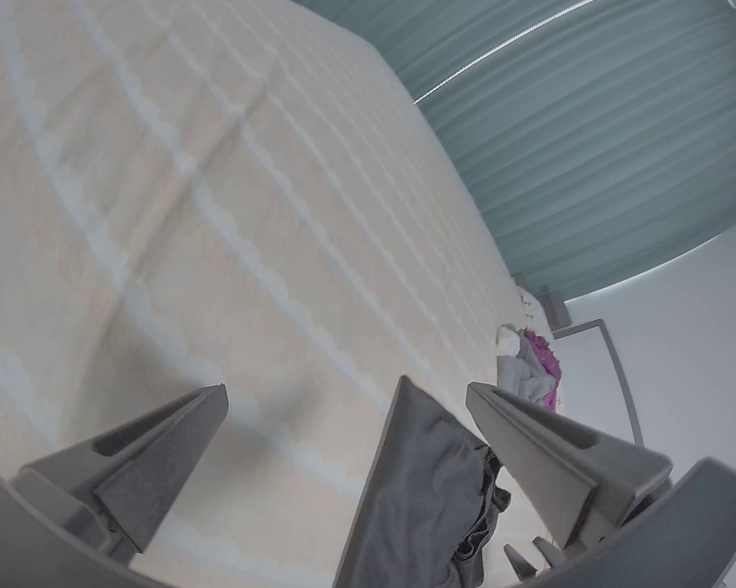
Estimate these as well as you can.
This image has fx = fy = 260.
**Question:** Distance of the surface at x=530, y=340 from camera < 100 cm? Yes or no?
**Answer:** Yes.

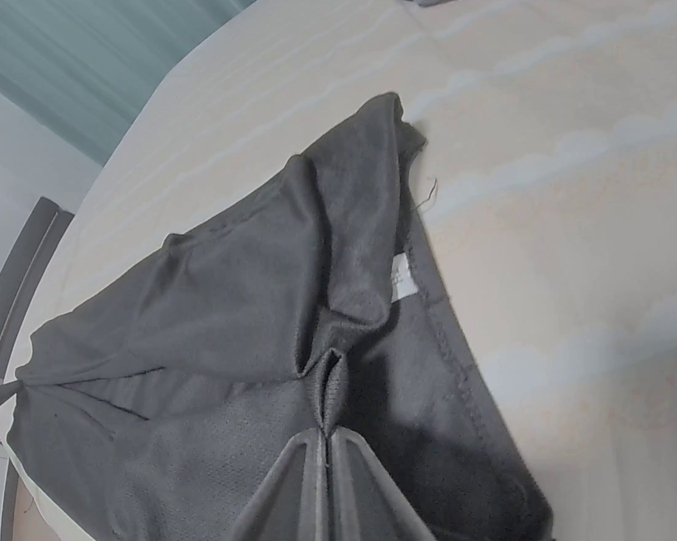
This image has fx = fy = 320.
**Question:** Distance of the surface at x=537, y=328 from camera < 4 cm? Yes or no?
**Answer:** No.

